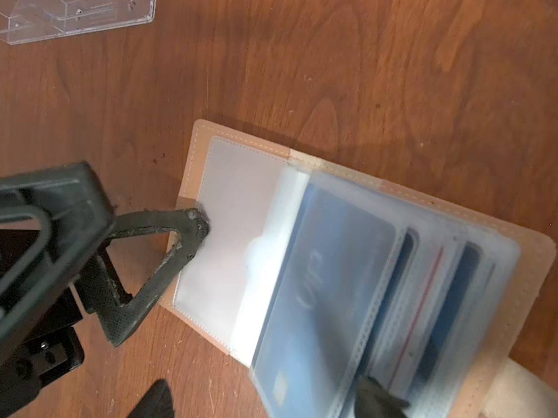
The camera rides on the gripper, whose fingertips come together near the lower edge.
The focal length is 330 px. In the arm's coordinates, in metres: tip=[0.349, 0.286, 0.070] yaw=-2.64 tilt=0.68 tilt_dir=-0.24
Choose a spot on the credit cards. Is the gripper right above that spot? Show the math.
Credit cards: at (330, 289)
Going straight down, the gripper lands at: (306, 360)
Gap right in the image ≈ 0.007 m
Gap up in the image ≈ 0.025 m
Image right, in the arm's axes = (cos(yaw), sin(yaw)) = (cos(-2.64), sin(-2.64)) = (-0.877, -0.481)
Image up, in the arm's axes = (-sin(yaw), cos(yaw)) = (0.481, -0.877)
Move = gap right × image right + gap up × image up = 0.007 × (-0.877, -0.481) + 0.025 × (0.481, -0.877) = (0.006, -0.025) m
Target = tip + move = (0.349, 0.286) + (0.006, -0.025) = (0.355, 0.261) m
Distance to move = √(0.006² + (-0.025)²) = 0.026 m
Lined up (within 0.02 m)? 0.026 ≥ 0.02, so no
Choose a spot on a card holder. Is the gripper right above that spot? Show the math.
Card holder: at (239, 209)
Going straight down, the gripper lands at: (306, 360)
Gap right in the image ≈ -0.050 m
Gap up in the image ≈ 0.050 m
Image right, in the arm's axes = (cos(yaw), sin(yaw)) = (cos(-2.64), sin(-2.64)) = (-0.877, -0.481)
Image up, in the arm's axes = (-sin(yaw), cos(yaw)) = (0.481, -0.877)
Move = gap right × image right + gap up × image up = -0.050 × (-0.877, -0.481) + 0.050 × (0.481, -0.877) = (0.068, -0.020) m
Target = tip + move = (0.349, 0.286) + (0.068, -0.020) = (0.417, 0.266) m
Distance to move = √(0.068² + (-0.020)²) = 0.071 m
Lined up (within 0.02 m)? 0.071 ≥ 0.02, so no
